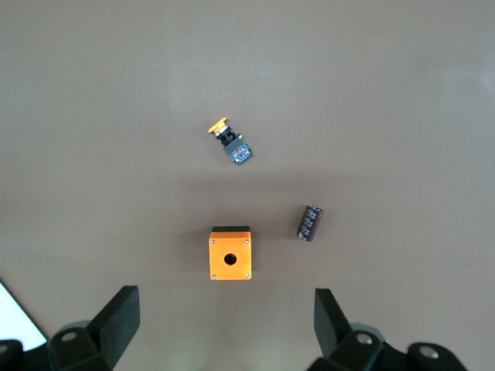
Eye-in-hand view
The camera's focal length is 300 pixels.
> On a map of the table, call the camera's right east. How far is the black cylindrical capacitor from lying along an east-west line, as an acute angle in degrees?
73 degrees
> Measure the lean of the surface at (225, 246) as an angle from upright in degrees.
81 degrees
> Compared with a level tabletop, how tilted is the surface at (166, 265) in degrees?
0 degrees
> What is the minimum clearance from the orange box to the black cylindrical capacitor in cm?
9 cm
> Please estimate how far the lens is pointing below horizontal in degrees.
78 degrees
